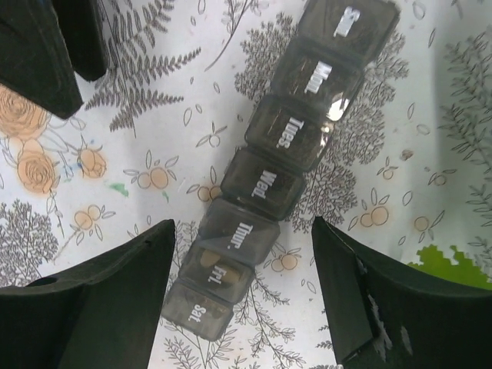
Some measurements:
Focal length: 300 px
gripper pushed 0.1 m where it points... still short of the pill organizer at <344, 34>?
=> No.
aligned with the pill organizer at <344, 34> within 0.04 m?
=> No.
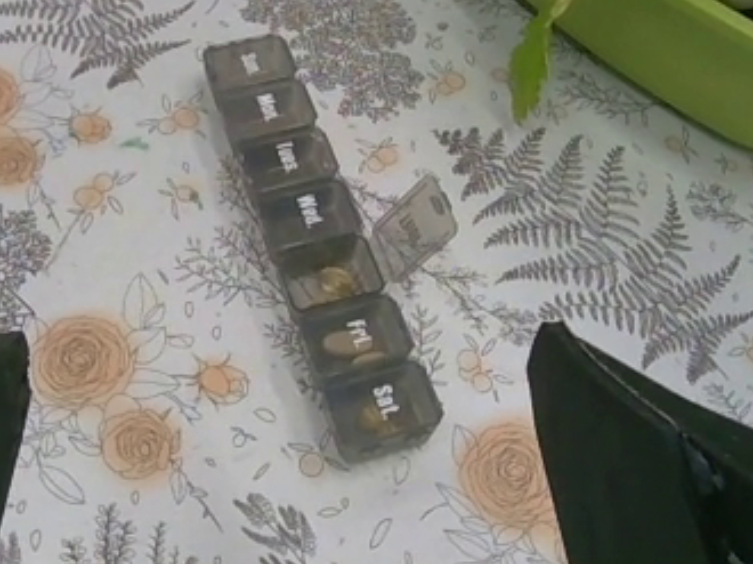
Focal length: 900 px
gripper pushed 0.4 m where it points... still short of the green tray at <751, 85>?
=> No.
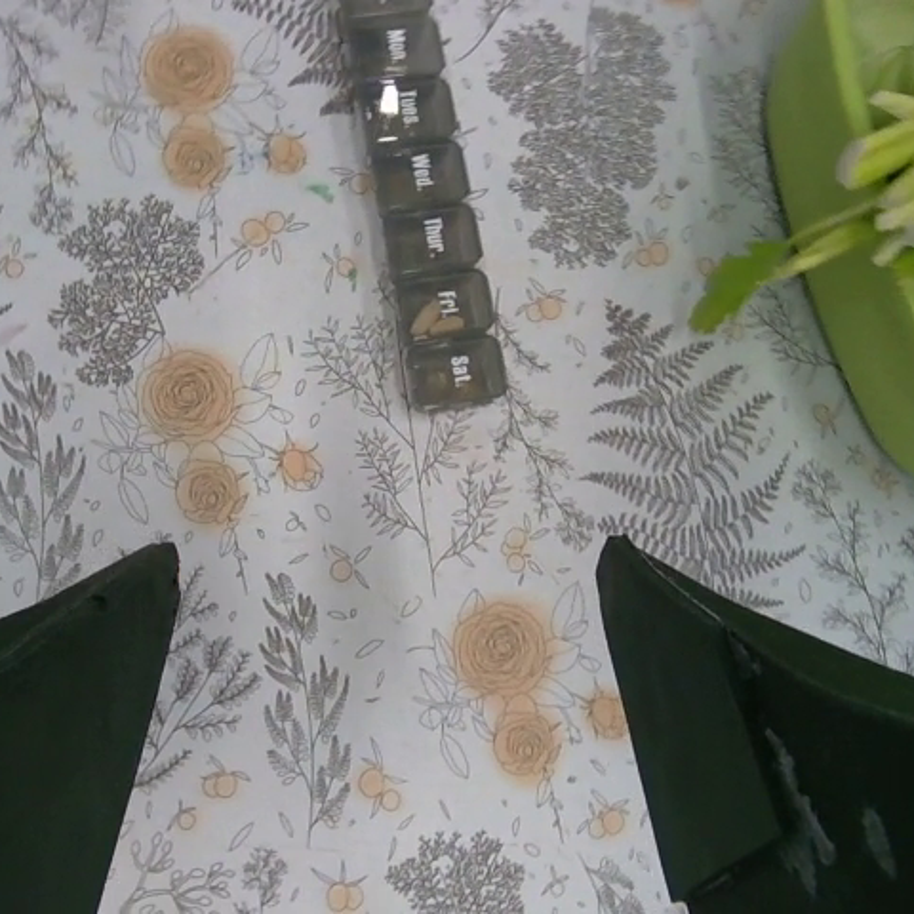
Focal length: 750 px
gripper pushed 0.3 m where it points... still short of the green tray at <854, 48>?
=> No.
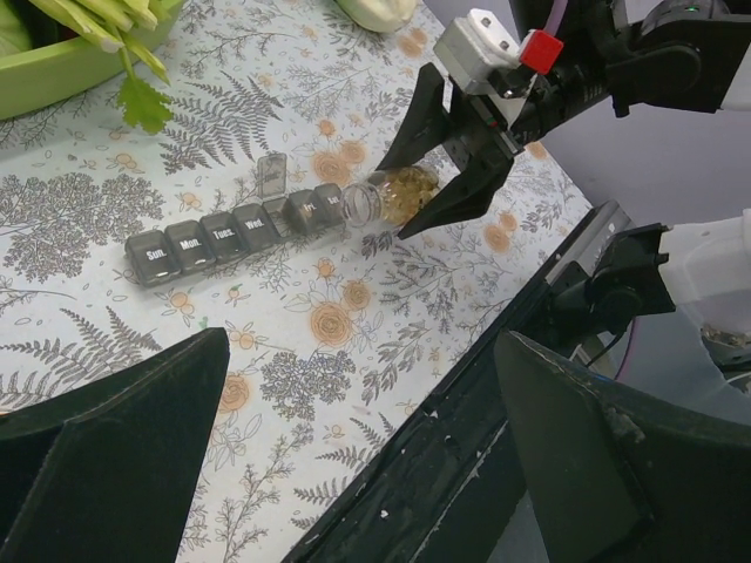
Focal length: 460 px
gripper pushed 0.1 m where it points... still short of the green tray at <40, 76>?
=> Yes.
